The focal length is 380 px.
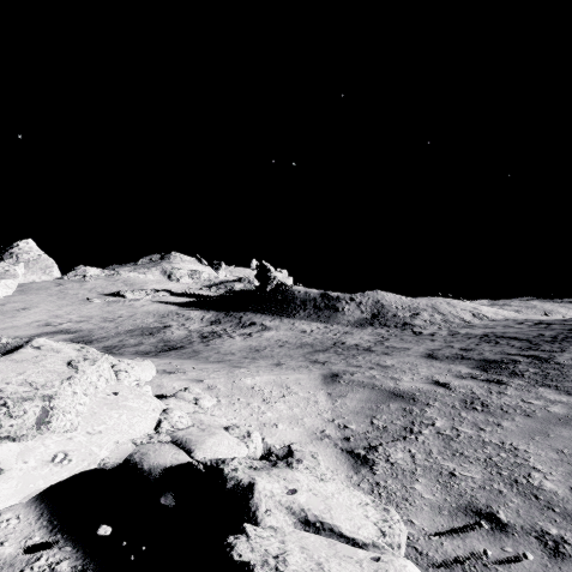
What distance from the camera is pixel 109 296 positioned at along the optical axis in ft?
122

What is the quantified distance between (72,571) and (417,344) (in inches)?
510

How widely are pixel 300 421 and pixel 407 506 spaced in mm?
1911

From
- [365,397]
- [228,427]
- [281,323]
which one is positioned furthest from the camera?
[281,323]

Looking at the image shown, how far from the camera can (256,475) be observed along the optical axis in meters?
2.34

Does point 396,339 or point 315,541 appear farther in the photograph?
point 396,339

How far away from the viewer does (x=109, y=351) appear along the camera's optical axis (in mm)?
15898

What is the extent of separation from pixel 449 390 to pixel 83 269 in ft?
165

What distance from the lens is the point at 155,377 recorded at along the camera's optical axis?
19.9ft

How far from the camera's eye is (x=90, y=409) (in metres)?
2.66

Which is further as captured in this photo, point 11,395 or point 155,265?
point 155,265

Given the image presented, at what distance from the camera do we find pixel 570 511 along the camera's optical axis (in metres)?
2.82

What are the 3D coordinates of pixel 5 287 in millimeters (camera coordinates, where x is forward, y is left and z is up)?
(34014, 25091, -236)

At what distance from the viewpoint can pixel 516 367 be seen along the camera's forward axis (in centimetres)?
794

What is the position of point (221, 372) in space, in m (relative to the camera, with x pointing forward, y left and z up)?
(7.29, 1.26, -1.69)

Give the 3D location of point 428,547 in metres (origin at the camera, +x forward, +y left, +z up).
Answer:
(2.52, -0.98, -1.81)

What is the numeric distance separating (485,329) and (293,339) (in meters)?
9.42

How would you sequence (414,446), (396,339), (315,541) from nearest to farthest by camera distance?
(315,541) < (414,446) < (396,339)

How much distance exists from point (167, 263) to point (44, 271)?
1595 cm

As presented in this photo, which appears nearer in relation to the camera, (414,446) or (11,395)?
(11,395)

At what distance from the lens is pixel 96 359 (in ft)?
10.4

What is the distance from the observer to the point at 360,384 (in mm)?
6704

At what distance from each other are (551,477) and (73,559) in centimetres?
377
